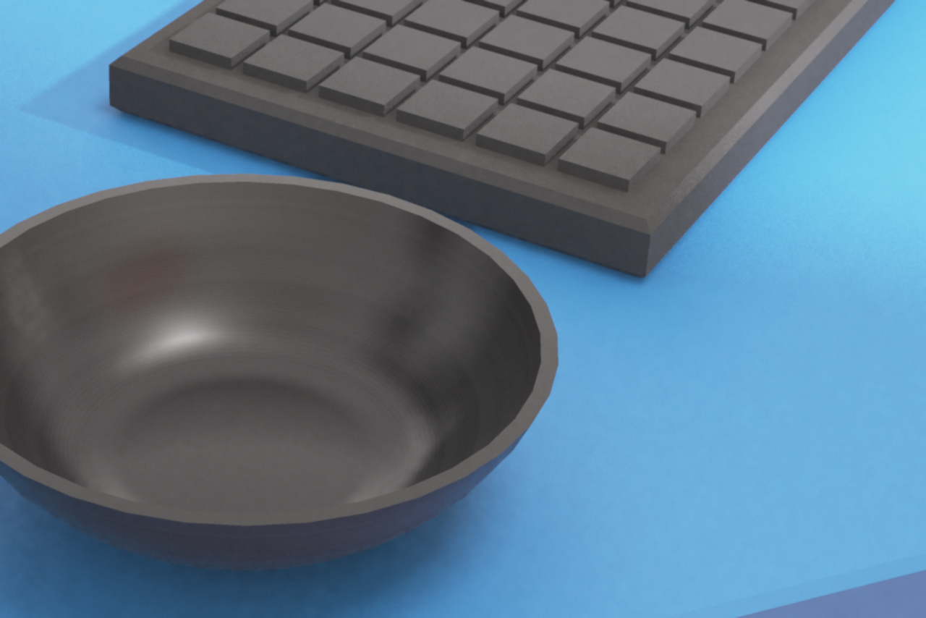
camera-to-bowl at (260,367) distance:
18.2 in.
closer: the point at (184,490) or the point at (268,7):
The point at (184,490).
distance camera to the point at (239,424):
17.6 in.
the point at (208,65) depth value:
21.3 in.
range to the point at (270,320):
18.4 in.
the point at (484,608) camera range:
16.3 in.
